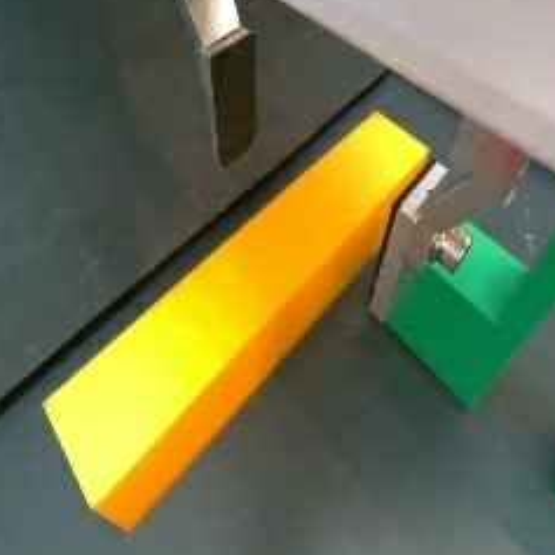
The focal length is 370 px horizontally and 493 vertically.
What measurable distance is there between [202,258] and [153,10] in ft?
0.333

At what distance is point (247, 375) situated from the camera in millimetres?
159

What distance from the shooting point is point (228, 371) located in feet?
0.469

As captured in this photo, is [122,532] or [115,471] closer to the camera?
[115,471]

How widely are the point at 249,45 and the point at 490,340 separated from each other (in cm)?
12.6

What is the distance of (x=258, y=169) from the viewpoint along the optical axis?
9.04 inches

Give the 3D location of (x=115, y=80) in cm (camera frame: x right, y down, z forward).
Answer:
(-8.1, -7.4, 18.4)

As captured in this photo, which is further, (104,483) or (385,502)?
(385,502)

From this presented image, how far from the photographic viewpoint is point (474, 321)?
147mm

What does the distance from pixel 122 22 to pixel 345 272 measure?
14.9 centimetres

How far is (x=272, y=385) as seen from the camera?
17.5 centimetres

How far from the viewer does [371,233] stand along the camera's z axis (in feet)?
0.630

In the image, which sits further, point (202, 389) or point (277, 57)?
point (277, 57)

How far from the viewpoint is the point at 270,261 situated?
0.163m

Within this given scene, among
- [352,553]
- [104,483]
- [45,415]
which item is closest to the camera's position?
[104,483]

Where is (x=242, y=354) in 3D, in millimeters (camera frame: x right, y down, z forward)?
(-14, 23, 146)

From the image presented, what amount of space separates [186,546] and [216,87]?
0.132 metres

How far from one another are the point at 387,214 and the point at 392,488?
0.104 metres

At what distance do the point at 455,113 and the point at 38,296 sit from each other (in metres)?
0.290

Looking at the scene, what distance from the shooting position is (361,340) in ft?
0.614

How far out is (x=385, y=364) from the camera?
181 millimetres

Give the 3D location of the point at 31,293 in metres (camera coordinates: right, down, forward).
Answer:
(-0.112, 0.006, 0.166)

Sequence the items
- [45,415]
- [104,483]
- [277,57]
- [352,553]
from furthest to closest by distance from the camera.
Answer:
[277,57] → [45,415] → [352,553] → [104,483]
